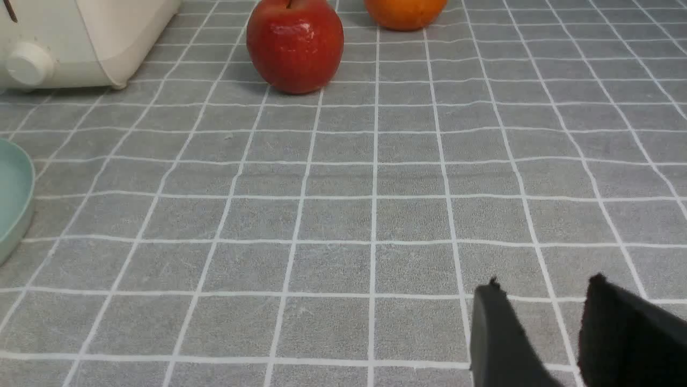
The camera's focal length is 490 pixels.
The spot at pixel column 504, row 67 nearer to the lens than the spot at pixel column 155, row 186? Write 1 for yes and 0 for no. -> 0
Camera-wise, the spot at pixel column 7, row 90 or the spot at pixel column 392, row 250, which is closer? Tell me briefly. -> Going with the spot at pixel column 392, row 250.
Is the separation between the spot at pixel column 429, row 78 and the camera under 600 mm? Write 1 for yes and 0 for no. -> 1
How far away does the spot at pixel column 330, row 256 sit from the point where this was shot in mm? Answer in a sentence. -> That's 290 mm.
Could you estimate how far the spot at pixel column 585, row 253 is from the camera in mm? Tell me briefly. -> Roughly 284 mm from the viewpoint.
